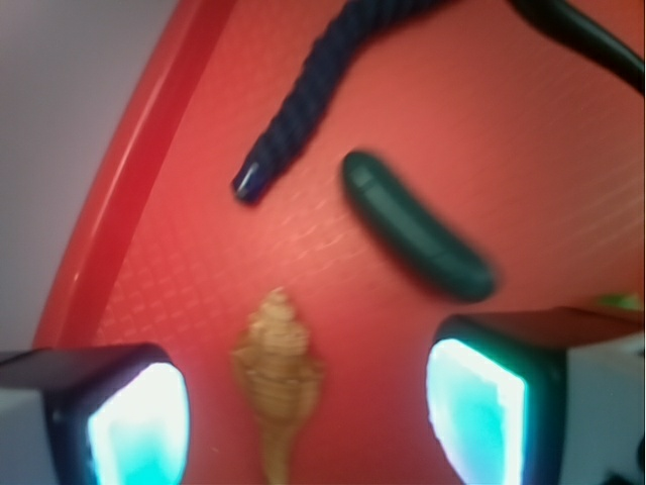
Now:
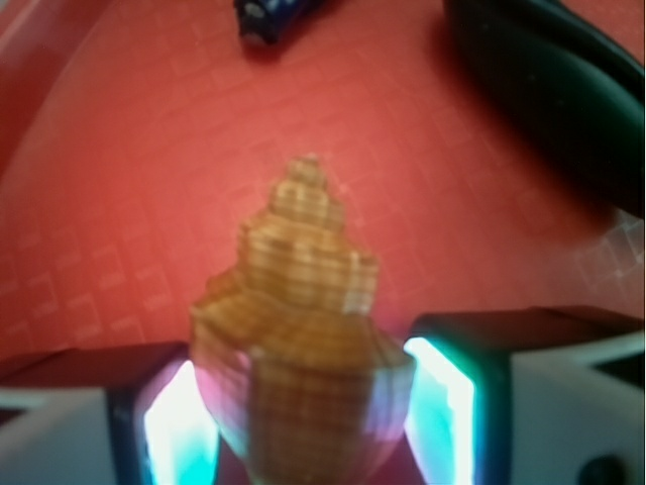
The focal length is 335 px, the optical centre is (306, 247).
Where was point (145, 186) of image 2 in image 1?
[193, 280]
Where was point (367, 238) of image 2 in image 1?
[302, 305]
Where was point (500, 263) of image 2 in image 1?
[371, 316]
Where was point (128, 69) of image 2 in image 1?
[178, 215]
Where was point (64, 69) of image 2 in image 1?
[142, 214]
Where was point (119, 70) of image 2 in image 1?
[173, 216]
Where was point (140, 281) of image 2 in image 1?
[194, 328]
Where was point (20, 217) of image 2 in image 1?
[131, 296]
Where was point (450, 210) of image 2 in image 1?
[345, 289]
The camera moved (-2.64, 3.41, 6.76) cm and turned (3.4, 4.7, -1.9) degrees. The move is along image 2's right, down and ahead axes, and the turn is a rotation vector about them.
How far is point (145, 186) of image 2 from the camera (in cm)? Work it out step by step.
Match in image 1: (193, 280)
Lens distortion: small
With the camera's turn undone = (193, 280) rotated by (-3.4, -4.7, 1.9) degrees = (159, 297)
Parallax in y = 297 - 186 = 111 px
Pixels from centre = 297 - 247 = 50 px
Depth = (focal length * move down - pixels from centre * move ahead) / parallax = (335 * 3.41 - 50 * 6.76) / 111 = (1142.35 - 338) / 111 = 804.35 / 111 = 7.2 cm
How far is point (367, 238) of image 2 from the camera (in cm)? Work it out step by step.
Match in image 1: (302, 305)
Lens distortion: small
With the camera's turn undone = (302, 305) rotated by (-3.4, -4.7, 1.9) degrees = (272, 325)
Parallax in x = 272 - 367 = -95 px
Pixels from centre = 272 - 306 = -34 px
Depth = (focal length * move right - pixels from centre * move ahead) / parallax = (335 * (-2.64) - (-34) * 6.76) / (-95) = (-884.4 - (-229.84)) / (-95) = -654.56 / (-95) = 6.9 cm
